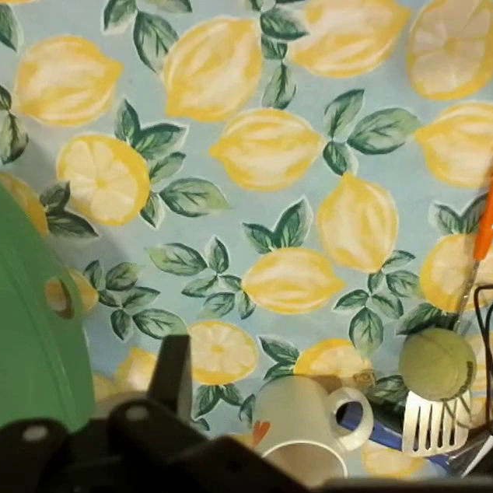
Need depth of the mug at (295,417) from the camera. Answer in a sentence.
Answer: Seen from the camera, the mug at (295,417) lies at a depth of 505 mm.
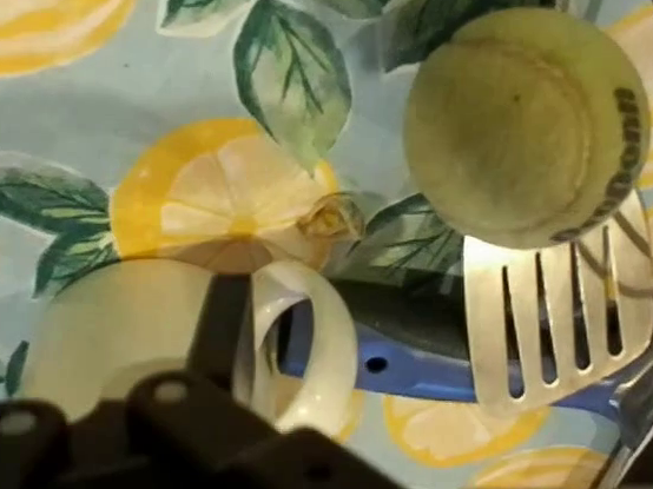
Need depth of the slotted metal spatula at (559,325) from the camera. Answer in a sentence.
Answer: Seen from the camera, the slotted metal spatula at (559,325) lies at a depth of 291 mm.
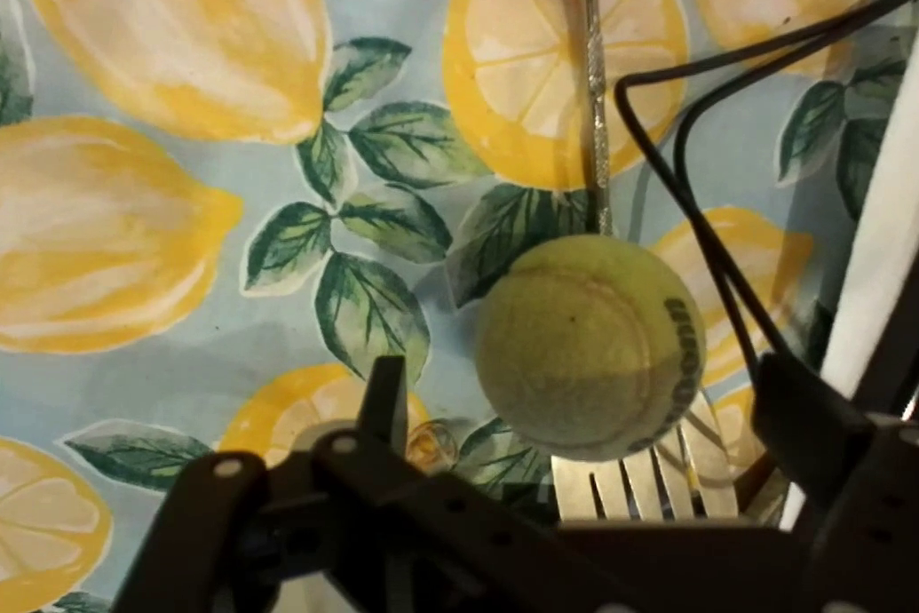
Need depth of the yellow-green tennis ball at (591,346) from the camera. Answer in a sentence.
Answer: Seen from the camera, the yellow-green tennis ball at (591,346) lies at a depth of 162 mm.
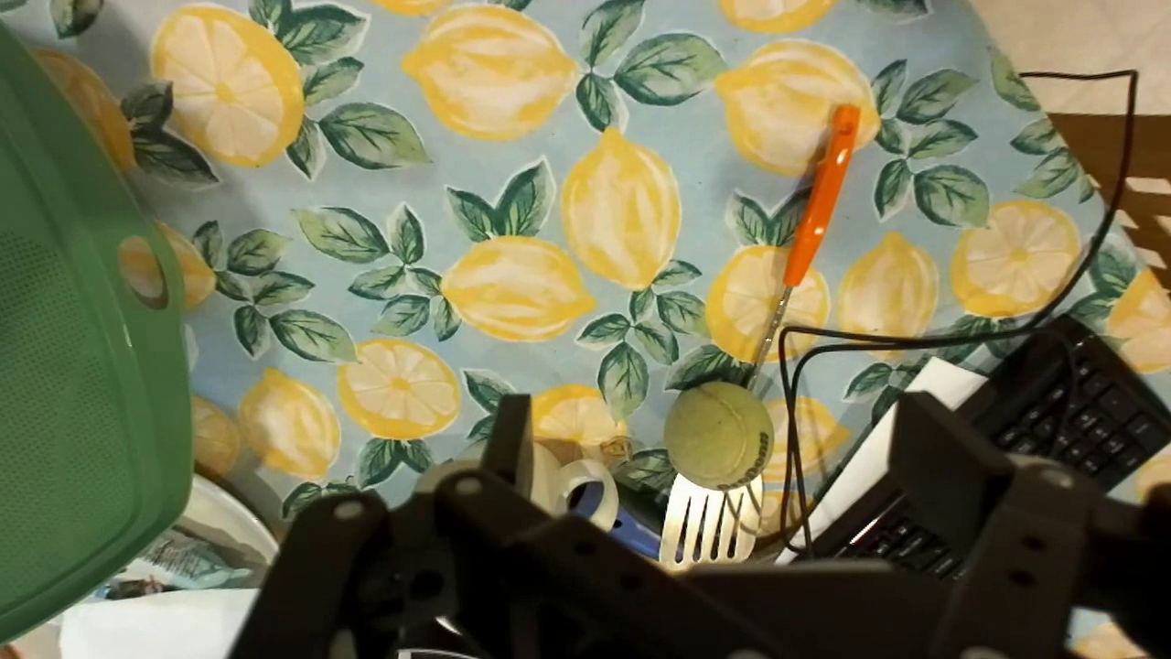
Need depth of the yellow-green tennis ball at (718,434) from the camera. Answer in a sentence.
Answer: Seen from the camera, the yellow-green tennis ball at (718,434) lies at a depth of 384 mm.
